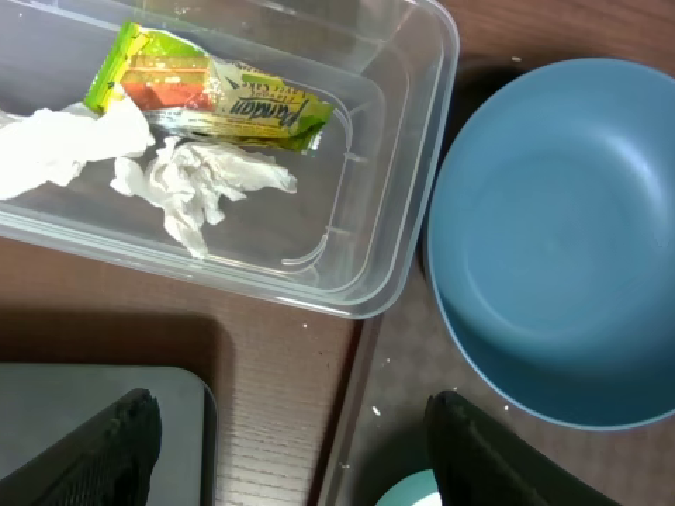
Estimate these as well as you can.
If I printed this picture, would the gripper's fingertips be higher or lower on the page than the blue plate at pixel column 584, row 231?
lower

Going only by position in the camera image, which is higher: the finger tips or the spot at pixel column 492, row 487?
the finger tips

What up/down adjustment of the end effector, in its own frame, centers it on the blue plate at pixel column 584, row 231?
down: 4.5 centimetres

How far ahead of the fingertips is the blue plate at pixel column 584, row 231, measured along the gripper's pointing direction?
approximately 20.3 centimetres

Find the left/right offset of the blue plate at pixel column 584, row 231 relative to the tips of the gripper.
right: 19.1 centimetres

